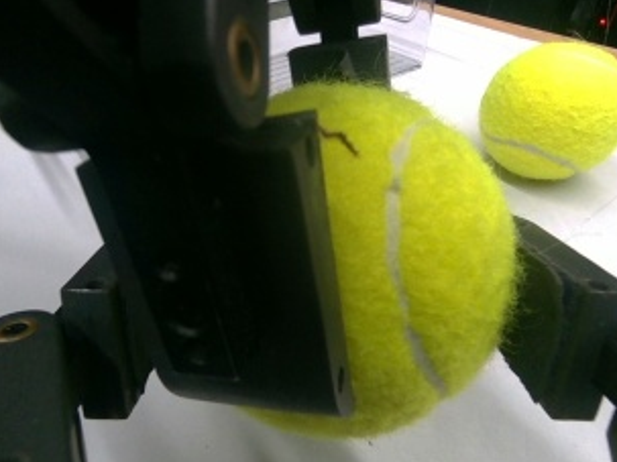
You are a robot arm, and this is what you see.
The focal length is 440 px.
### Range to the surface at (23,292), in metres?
0.171 m

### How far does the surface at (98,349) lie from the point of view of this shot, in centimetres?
6.9 cm

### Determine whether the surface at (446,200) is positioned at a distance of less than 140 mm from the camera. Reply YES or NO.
YES

